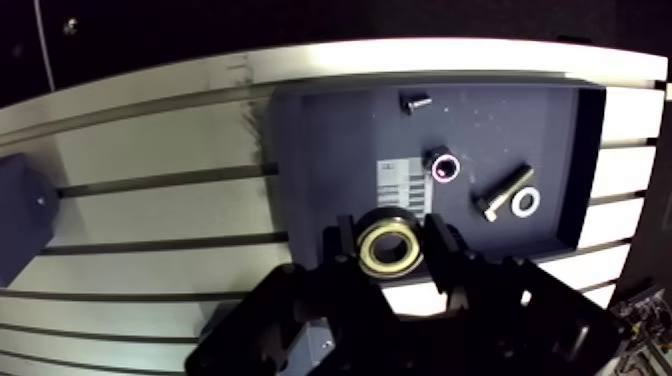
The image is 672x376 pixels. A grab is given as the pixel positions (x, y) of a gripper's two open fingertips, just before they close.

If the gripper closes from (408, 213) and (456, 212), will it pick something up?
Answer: No

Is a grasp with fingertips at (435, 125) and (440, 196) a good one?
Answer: Yes

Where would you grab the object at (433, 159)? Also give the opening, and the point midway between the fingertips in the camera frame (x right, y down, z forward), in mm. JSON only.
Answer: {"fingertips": [[415, 182], [464, 139]], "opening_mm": 41, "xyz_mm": [73, -19, 230]}

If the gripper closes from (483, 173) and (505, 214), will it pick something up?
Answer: Yes

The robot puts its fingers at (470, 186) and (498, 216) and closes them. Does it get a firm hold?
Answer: Yes

